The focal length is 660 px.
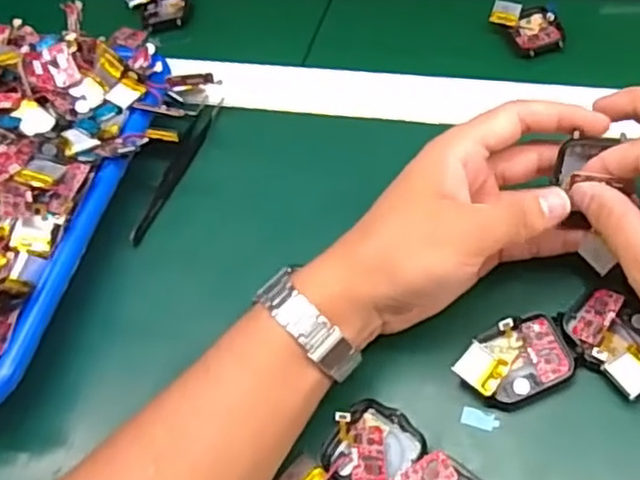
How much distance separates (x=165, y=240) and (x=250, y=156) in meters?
0.07

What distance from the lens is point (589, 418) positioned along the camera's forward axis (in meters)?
0.31

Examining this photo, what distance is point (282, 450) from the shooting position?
307 mm

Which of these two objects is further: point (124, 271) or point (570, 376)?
point (124, 271)

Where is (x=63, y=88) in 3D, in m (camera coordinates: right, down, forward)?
(-0.156, -0.097, 0.426)

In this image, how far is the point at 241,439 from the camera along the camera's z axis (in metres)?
0.29

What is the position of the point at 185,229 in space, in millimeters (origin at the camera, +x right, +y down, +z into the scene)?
(-77, -9, 415)

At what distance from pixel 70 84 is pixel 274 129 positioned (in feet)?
0.42

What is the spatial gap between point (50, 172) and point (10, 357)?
10.0 centimetres

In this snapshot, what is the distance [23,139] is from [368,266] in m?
0.23

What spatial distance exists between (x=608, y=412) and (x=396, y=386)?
0.10m

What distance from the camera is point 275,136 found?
44.7cm

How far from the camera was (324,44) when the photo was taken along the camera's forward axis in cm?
111.1

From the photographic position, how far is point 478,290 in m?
0.34

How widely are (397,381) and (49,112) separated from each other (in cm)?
25.8

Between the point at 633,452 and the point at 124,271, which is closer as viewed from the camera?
the point at 633,452

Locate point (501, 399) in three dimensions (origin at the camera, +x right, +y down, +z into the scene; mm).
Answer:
(85, 72, 310)

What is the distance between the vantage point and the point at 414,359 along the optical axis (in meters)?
0.34

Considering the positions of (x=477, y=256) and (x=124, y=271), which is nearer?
(x=477, y=256)

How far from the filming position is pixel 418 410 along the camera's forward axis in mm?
327

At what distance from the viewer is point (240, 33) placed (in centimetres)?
113.5
